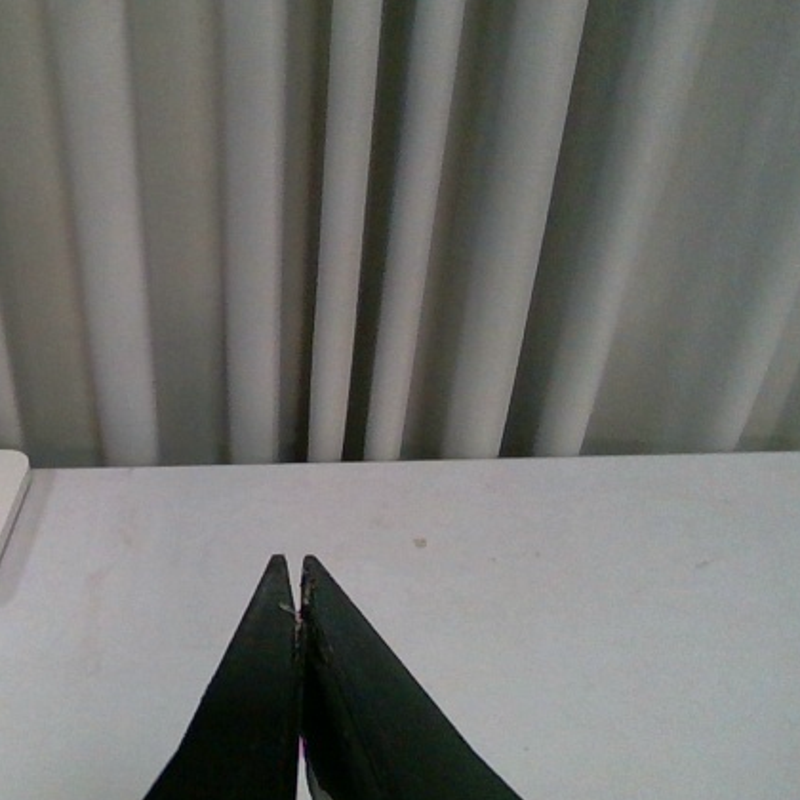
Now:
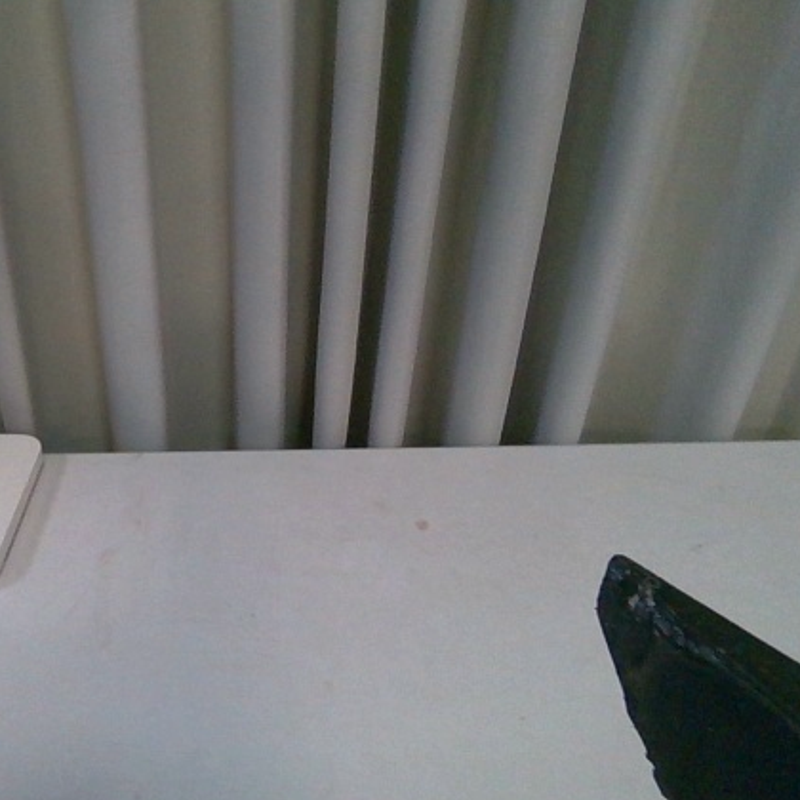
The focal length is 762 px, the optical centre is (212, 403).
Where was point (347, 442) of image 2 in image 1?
[343, 454]
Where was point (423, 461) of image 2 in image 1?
[421, 475]
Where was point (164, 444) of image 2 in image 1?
[156, 456]
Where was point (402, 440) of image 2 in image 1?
[400, 452]
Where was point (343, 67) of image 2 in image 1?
[337, 72]
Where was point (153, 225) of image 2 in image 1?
[142, 234]
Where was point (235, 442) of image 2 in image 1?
[228, 452]
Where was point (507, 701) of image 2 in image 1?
[510, 731]
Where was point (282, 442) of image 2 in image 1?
[277, 452]
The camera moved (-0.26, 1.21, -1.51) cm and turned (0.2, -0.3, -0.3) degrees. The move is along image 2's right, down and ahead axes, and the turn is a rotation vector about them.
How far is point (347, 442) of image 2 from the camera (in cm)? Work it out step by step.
In image 1: (343, 454)
Lens distortion: small
Without the rotation = (343, 454) rotated by (-0.2, 0.3, 0.3) degrees = (347, 457)
Disparity in y = 457 - 442 = 15 px
Pixels from centre = 457 - 403 = 54 px
Depth = (focal length * move down - pixels from centre * move ahead) / disparity = (762 * 1.21 - 54 * (-1.51)) / 15 = (922.02 - (-81.54)) / 15 = 1003.56 / 15 = 66.9 cm
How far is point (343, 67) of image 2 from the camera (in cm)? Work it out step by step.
In image 1: (337, 72)
Lens distortion: small
Without the rotation = (337, 72) rotated by (-0.2, 0.3, 0.3) degrees = (343, 76)
Disparity in y = 76 - 67 = 9 px, too small to triangulate
Depth ~ 48.4 cm
